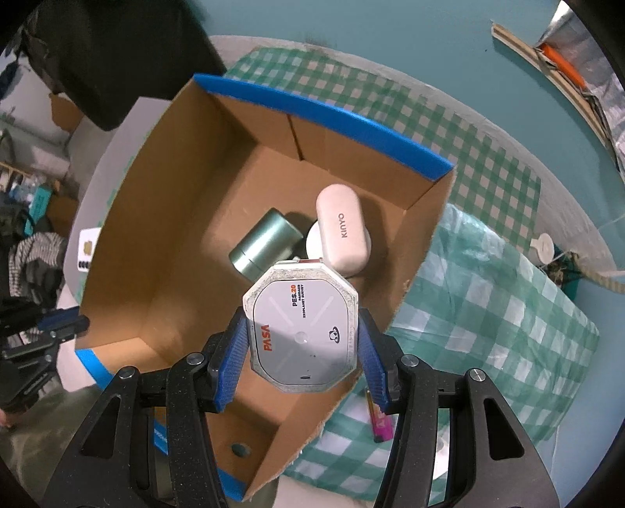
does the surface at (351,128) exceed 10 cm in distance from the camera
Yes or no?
yes
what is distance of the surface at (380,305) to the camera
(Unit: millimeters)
155
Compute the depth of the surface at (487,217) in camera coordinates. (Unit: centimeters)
52.4
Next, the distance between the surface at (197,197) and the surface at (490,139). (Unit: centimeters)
80.6
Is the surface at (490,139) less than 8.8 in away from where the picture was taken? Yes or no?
no
